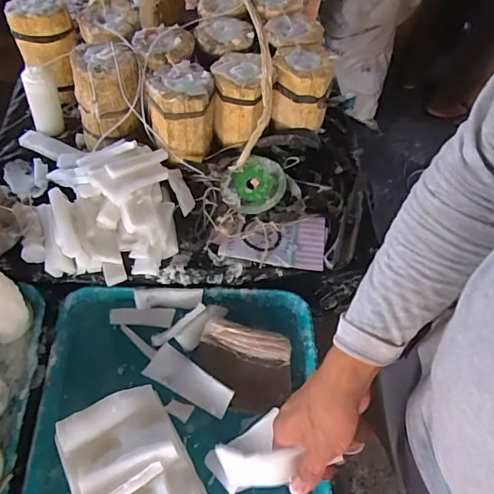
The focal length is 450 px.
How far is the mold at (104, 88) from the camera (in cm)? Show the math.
Edges: (101, 42), (115, 140)
Physical size ~ 15.0 cm
Apparent size = sqrt((115 - 101)**2 + (140 - 42)**2) = 99 px
Distance = focal length * physical size / apparent size = 450 * 15.0 / 99 = 68.2 cm
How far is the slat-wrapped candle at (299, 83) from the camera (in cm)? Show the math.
Edges: (303, 45), (303, 129)
Physical size ~ 13.1 cm
Apparent size = 129 - 45 = 84 px
Distance = focal length * physical size / apparent size = 450 * 13.1 / 84 = 70.2 cm
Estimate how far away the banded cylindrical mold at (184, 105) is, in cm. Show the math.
Edges: (183, 60), (183, 159)
Physical size ~ 14.7 cm
Apparent size = 159 - 60 = 99 px
Distance = focal length * physical size / apparent size = 450 * 14.7 / 99 = 66.8 cm
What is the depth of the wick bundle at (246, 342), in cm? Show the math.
Edges: (203, 329), (291, 354)
Physical size ~ 12.1 cm
Apparent size = sqrt((291 - 203)**2 + (354 - 329)**2) = 91 px
Distance = focal length * physical size / apparent size = 450 * 12.1 / 91 = 59.8 cm
